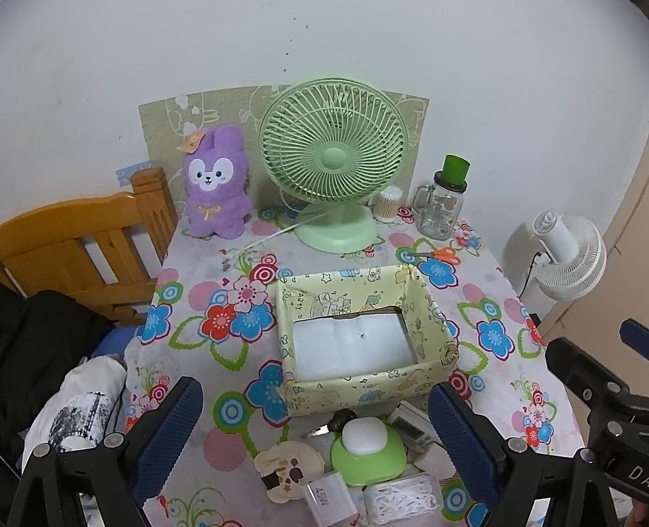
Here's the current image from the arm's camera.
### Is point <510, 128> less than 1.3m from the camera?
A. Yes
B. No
A

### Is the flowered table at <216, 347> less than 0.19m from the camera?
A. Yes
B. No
B

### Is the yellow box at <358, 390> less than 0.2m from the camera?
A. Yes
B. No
B

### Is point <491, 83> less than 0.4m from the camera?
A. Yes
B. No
B

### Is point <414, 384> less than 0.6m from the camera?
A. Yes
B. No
A

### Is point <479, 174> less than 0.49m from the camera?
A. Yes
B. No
B

